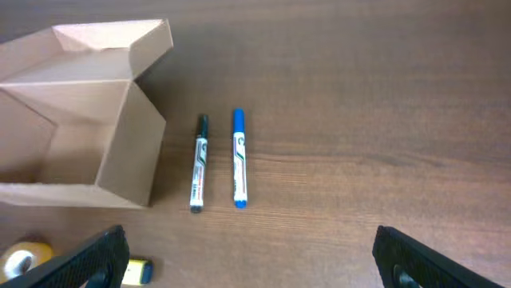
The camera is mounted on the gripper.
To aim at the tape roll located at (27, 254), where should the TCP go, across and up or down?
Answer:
Roughly 28.5 centimetres left and 19.1 centimetres down.
